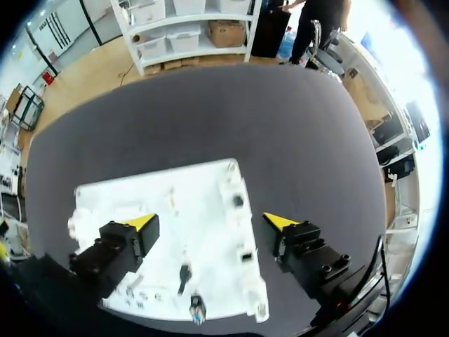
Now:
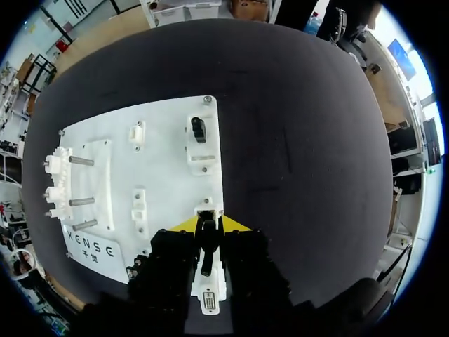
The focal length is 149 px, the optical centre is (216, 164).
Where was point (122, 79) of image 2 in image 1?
[136, 139]
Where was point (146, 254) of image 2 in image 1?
[199, 292]
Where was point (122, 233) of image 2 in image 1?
[170, 280]
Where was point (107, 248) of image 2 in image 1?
[156, 295]
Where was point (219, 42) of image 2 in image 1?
[225, 94]
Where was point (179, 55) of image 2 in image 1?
[191, 112]
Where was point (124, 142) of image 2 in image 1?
[160, 208]
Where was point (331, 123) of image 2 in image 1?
[326, 158]
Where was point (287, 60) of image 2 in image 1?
[286, 106]
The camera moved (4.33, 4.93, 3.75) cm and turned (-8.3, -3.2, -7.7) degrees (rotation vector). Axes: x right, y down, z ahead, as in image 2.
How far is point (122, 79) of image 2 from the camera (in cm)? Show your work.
Same point in image 1: (136, 139)
Lens distortion: too large to triangulate
Depth by eye ≈ 17.9 cm
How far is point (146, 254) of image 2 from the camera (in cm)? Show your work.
Same point in image 1: (199, 292)
Lens distortion: too large to triangulate
Depth by eye ≈ 14.2 cm
